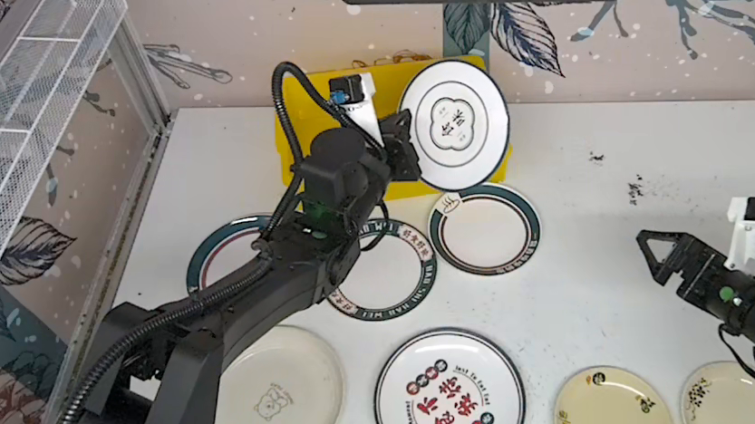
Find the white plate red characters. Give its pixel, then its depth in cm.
(450, 403), 87.8 cm
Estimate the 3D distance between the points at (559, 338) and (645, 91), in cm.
56.4
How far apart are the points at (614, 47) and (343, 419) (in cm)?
78.9
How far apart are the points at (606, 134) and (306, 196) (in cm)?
70.7
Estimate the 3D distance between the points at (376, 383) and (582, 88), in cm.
69.1
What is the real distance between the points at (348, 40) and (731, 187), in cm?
71.2
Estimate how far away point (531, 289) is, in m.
1.000
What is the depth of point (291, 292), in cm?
61.3
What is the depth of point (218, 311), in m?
0.523
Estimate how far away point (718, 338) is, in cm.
73.9
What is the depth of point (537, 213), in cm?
107.3
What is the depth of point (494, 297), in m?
0.993
